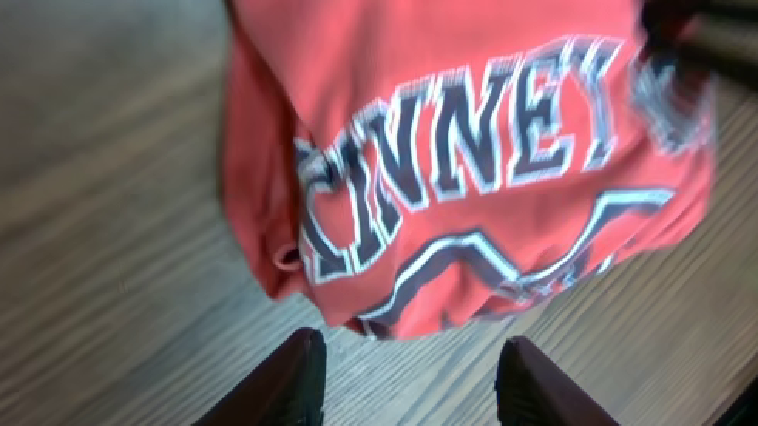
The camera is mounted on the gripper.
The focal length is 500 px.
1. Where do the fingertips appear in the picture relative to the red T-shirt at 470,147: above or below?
Below
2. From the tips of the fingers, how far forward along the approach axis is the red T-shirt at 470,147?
0.065m
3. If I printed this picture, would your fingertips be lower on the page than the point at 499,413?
No
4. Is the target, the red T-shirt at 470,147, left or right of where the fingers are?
Right
